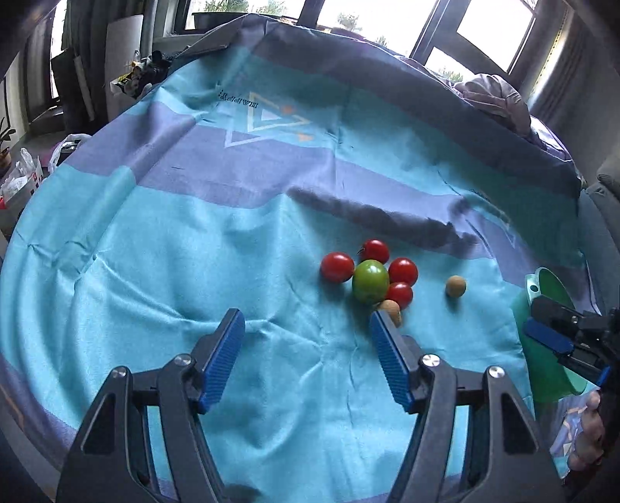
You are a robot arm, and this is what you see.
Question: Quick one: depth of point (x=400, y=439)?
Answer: The camera is separated from point (x=400, y=439) by 4.7 in.

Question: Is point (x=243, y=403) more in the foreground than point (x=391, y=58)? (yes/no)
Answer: yes

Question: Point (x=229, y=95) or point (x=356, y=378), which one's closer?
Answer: In the depth comparison of point (x=356, y=378) and point (x=229, y=95), the closer one is point (x=356, y=378).

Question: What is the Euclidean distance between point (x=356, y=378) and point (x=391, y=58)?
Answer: From point (x=356, y=378) to point (x=391, y=58) it is 25.4 in.

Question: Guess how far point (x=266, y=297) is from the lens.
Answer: Judging by eye, point (x=266, y=297) is 6.0 in from the camera.

